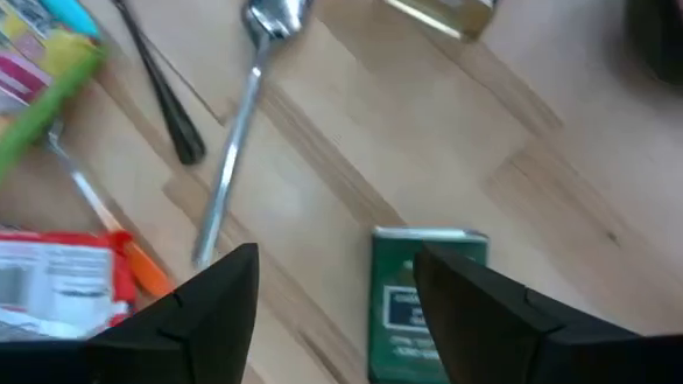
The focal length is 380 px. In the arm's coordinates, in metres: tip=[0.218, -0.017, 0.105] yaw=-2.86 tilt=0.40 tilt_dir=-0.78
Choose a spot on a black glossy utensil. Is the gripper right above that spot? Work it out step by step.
Black glossy utensil: pixel (182, 130)
Spot straight below the gripper: (367, 227)
Offset right in the image ≈ -0.116 m
Offset up in the image ≈ 0.060 m
Image right, in the arm's axes = (cos(yaw), sin(yaw)) = (cos(-2.86), sin(-2.86)) = (-0.961, -0.278)
Image up, in the arm's axes = (-sin(yaw), cos(yaw)) = (0.278, -0.961)
Move = offset right × image right + offset up × image up = -0.116 × (-0.961, -0.278) + 0.060 × (0.278, -0.961) = (0.128, -0.025) m
Goal = tip + move = (0.218, -0.017) + (0.128, -0.025) = (0.346, -0.042) m
Distance to move = √(0.128² + (-0.025)²) = 0.130 m
Lined up (within 0.02 m)? 0.130 ≥ 0.02, so no
